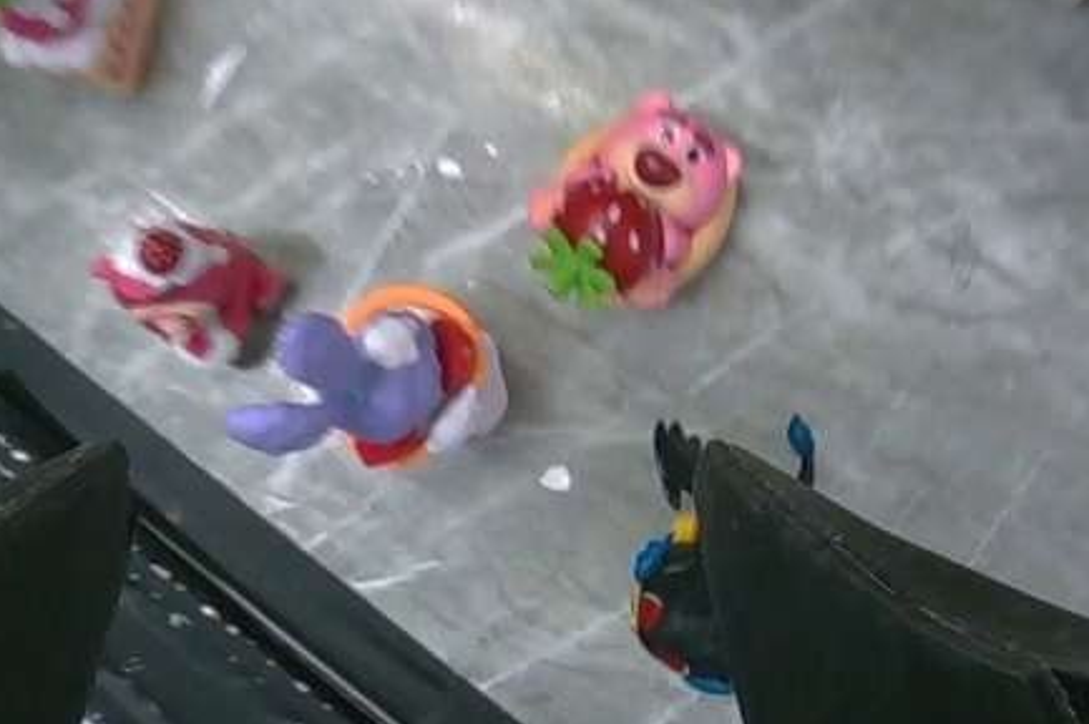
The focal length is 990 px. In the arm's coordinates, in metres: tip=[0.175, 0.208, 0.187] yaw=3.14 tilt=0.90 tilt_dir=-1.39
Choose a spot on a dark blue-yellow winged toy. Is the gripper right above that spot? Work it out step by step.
Dark blue-yellow winged toy: at (675, 624)
Going straight down, the gripper lands at: (558, 404)
Gap right in the image ≈ 0.037 m
Gap up in the image ≈ -0.054 m
Image right, in the arm's axes = (cos(yaw), sin(yaw)) = (cos(3.14), sin(3.14)) = (-1.000, 0.002)
Image up, in the arm's axes = (-sin(yaw), cos(yaw)) = (-0.002, -1.000)
Move = gap right · image right + gap up · image up = 0.037 · (-1.000, 0.002) + (-0.054) · (-0.002, -1.000) = (-0.037, 0.054) m
Target = tip + move = (0.175, 0.208) + (-0.037, 0.054) = (0.138, 0.262) m
Distance to move = √((-0.037)² + 0.054²) = 0.065 m
Lined up (within 0.02 m)? 0.065 ≥ 0.02, so no
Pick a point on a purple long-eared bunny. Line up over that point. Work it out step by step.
Purple long-eared bunny: at (373, 400)
Going straight down, the gripper lands at: (558, 404)
Gap right in the image ≈ -0.037 m
Gap up in the image ≈ 0.004 m
Image right, in the arm's axes = (cos(yaw), sin(yaw)) = (cos(3.14), sin(3.14)) = (-1.000, 0.002)
Image up, in the arm's axes = (-sin(yaw), cos(yaw)) = (-0.002, -1.000)
Move = gap right · image right + gap up · image up = -0.037 · (-1.000, 0.002) + 0.004 · (-0.002, -1.000) = (0.037, -0.004) m
Target = tip + move = (0.175, 0.208) + (0.037, -0.004) = (0.212, 0.204) m
Distance to move = √(0.037² + (-0.004)²) = 0.037 m
Lined up before the move (within 0.02 m)? 0.037 ≥ 0.02, so no
